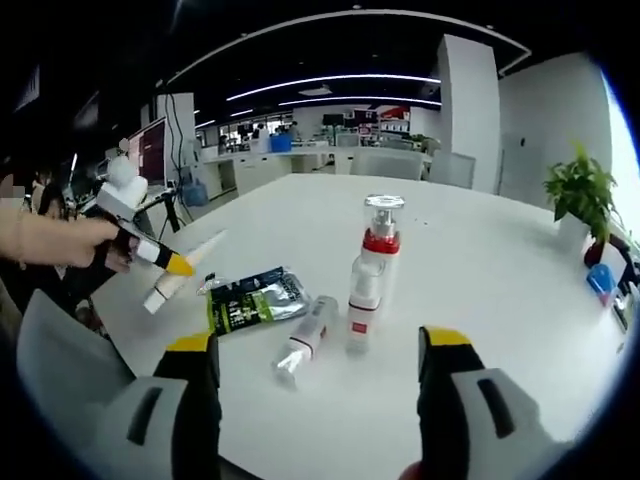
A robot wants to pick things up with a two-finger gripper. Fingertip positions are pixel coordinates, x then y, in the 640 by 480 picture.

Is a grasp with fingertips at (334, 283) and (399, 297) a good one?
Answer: Yes

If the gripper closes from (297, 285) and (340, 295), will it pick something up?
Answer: No

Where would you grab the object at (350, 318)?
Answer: [[338, 289], [391, 295]]

